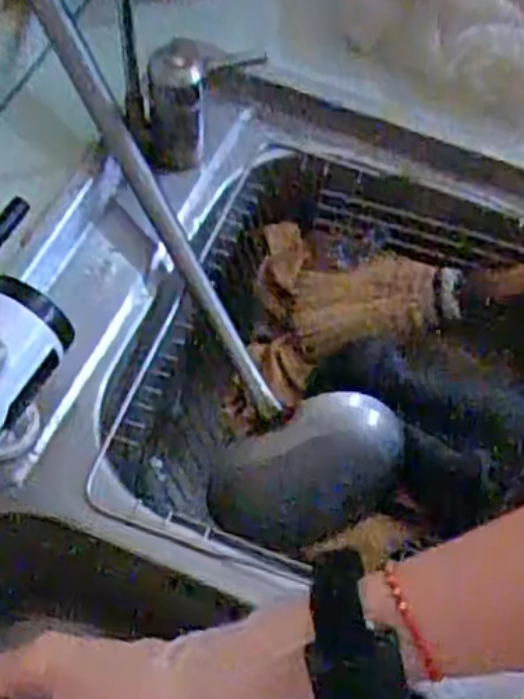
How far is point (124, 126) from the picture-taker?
1.987 ft

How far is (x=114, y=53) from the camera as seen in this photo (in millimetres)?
603

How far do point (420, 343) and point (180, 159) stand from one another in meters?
0.216

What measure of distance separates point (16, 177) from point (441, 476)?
352 millimetres

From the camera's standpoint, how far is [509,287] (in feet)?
2.059

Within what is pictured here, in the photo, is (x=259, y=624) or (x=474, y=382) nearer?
(x=259, y=624)

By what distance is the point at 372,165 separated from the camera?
25.70 inches

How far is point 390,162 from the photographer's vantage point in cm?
65.1

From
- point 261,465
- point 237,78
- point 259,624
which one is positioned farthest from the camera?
point 237,78

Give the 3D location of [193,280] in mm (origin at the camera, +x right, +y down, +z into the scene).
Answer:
(-44, -44, 577)

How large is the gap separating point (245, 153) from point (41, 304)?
23.8cm

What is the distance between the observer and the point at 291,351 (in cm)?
64.3

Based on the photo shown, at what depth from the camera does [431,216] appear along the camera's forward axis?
64.5cm

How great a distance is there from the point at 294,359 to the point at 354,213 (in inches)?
4.50

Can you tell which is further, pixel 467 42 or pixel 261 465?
pixel 467 42

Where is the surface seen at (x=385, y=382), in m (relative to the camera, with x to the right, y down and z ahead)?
(0.086, 0.023, 0.627)

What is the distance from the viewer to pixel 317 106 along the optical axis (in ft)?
2.170

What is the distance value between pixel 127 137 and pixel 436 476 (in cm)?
30.7

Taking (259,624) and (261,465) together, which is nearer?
(259,624)

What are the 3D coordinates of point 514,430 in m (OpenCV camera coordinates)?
(0.166, 0.054, 0.589)

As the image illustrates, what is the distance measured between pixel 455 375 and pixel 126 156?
0.880ft

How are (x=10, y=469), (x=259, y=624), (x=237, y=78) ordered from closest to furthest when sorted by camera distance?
(x=259, y=624)
(x=10, y=469)
(x=237, y=78)

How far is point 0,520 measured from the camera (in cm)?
51.3
